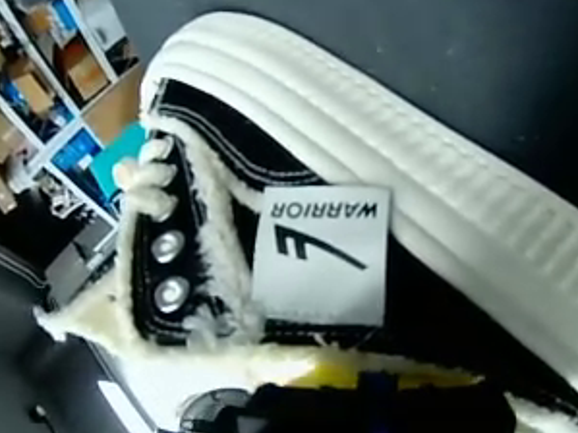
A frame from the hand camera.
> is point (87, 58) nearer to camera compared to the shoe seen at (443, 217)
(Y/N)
N.
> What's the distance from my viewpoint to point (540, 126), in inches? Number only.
2.9
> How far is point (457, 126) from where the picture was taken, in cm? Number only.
9.9
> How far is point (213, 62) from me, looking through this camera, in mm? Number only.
142
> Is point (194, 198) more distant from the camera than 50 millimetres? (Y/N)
Y.
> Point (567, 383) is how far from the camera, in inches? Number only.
2.8
